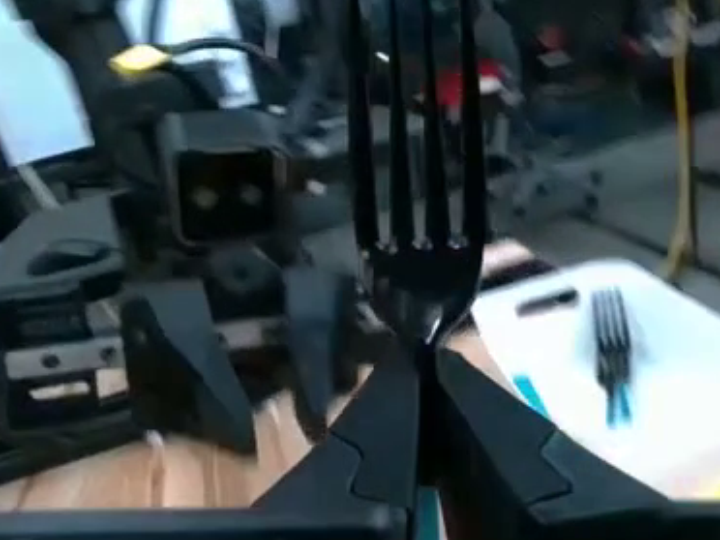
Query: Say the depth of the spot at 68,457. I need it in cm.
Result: Depth: 57.5 centimetres.
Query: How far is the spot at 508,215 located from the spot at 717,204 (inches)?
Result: My estimate is 40.0 inches.
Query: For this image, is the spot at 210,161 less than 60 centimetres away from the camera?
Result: yes
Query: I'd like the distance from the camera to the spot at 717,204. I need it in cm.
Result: It's about 295.2 centimetres away.
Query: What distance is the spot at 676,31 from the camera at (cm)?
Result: The depth is 233.5 centimetres.
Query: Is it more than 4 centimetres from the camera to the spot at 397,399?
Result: yes
